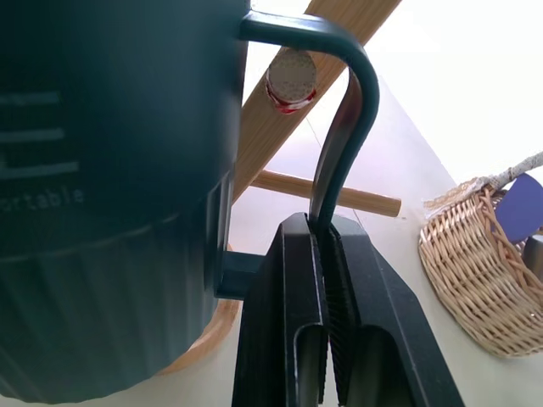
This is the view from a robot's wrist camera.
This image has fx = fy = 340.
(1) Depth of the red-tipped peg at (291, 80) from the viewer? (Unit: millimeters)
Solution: 91 millimeters
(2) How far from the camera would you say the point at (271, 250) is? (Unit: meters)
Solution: 0.076 meters
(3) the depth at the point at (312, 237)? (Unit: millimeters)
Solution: 78 millimeters
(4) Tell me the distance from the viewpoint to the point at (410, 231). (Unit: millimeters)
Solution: 403 millimeters
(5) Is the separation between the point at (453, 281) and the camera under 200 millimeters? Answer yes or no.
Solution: No
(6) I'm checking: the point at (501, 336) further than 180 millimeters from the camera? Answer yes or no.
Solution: Yes
